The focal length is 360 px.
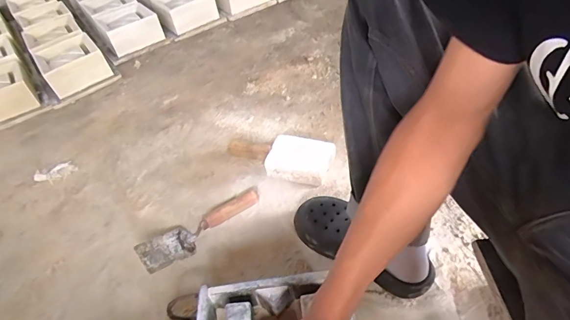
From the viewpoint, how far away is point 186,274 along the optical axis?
72.7 centimetres

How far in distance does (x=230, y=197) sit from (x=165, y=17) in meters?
0.974

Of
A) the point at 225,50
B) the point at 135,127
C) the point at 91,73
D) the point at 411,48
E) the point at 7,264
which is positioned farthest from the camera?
the point at 225,50

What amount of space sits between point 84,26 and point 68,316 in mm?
1265

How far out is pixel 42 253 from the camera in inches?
32.35

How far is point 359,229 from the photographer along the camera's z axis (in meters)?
0.385

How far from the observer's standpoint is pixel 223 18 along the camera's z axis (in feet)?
5.122

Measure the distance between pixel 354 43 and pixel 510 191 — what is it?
0.904 feet

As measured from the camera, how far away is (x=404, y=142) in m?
0.371

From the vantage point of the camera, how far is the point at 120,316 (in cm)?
68.2

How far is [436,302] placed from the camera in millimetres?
642

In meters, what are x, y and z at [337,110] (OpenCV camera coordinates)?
(0.150, -0.141, 1.046)

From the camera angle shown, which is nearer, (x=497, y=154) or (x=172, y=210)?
(x=497, y=154)

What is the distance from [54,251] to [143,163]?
0.279 meters

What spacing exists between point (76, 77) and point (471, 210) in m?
1.233

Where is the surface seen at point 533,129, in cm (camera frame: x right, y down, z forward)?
(26.3, -3.2, 38.6)

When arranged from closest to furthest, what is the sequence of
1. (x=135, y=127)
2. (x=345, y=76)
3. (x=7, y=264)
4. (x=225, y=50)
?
(x=345, y=76), (x=7, y=264), (x=135, y=127), (x=225, y=50)

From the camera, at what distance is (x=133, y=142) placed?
3.354 ft

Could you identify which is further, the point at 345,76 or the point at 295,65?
the point at 295,65

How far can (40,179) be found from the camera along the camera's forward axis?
95.4 centimetres

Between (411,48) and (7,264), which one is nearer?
(411,48)

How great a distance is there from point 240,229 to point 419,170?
1.629ft

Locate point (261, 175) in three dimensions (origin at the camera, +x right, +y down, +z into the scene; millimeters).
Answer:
(-57, 38, 868)
